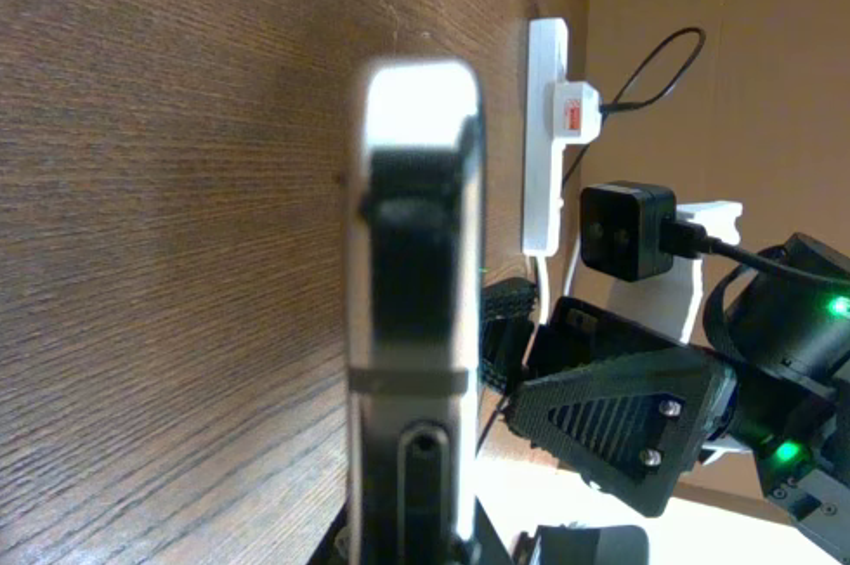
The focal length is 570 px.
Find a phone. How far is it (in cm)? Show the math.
Position in the image: (417, 156)
Edge pixels: (349, 335), (477, 335)
Span in pixels = 477 - 349 = 128 px
Actual span ≈ 1.3 cm
Depth = focal length · actual span / span in pixels = 570 · 1.3 / 128 = 5.8 cm
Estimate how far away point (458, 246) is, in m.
0.055
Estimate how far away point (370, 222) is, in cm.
5.4
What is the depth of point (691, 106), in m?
0.739
